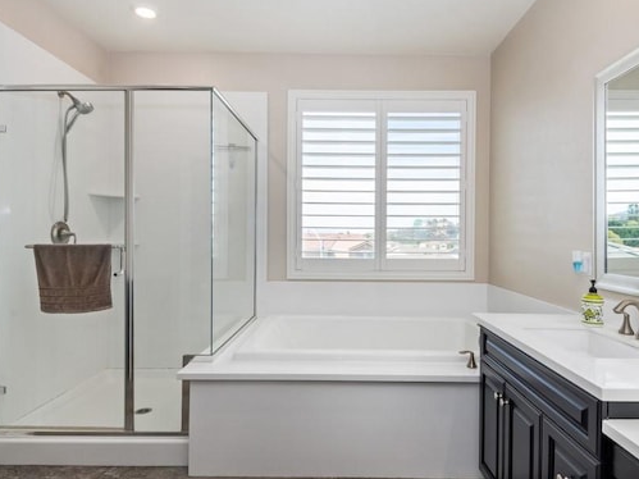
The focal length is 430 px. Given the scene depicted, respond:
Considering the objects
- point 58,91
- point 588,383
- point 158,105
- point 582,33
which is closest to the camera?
point 588,383

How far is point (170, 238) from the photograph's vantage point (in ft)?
9.91

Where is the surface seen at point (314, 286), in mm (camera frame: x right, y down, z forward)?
(-35, 364, 3321)

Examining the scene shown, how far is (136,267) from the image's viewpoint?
102 inches

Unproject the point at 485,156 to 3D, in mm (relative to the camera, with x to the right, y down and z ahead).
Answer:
(1313, -650, 3292)

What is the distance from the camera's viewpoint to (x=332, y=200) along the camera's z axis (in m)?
3.31

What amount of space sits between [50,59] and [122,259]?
137 cm

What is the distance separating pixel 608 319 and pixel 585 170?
0.71m

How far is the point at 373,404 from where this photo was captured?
208 centimetres

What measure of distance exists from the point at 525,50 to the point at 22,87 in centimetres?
295

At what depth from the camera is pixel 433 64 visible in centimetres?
330

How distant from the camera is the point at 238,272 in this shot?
9.73 feet

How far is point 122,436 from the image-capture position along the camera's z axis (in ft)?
7.62

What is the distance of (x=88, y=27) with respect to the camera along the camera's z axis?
305cm

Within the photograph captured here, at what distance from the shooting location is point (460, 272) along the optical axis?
3295mm

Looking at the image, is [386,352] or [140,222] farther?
[140,222]

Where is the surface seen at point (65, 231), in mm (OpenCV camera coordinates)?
(-1596, -52, 2786)

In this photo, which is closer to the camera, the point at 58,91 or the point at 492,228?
the point at 58,91

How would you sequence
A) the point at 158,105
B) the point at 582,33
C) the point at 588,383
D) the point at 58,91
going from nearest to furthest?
1. the point at 588,383
2. the point at 582,33
3. the point at 58,91
4. the point at 158,105

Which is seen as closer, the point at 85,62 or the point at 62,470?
the point at 62,470

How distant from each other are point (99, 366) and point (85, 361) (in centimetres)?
10

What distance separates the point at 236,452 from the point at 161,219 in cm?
163

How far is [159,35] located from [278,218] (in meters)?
1.55
